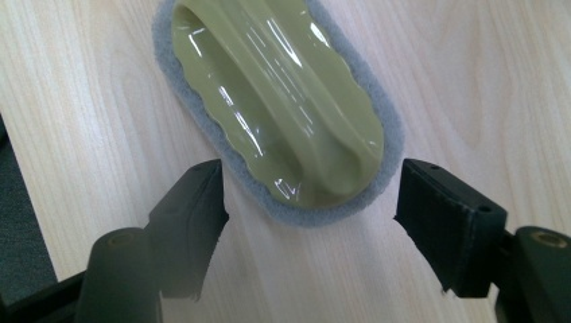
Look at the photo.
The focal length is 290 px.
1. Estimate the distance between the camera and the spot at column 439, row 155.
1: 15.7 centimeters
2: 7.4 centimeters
1
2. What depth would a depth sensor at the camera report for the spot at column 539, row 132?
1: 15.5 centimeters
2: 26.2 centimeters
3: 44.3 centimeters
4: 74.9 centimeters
1
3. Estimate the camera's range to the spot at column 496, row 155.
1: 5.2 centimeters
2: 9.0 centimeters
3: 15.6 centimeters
3
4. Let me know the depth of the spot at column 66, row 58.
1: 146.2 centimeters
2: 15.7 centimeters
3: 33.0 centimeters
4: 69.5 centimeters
2
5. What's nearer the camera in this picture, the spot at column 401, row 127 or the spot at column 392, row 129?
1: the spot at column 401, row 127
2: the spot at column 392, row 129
2
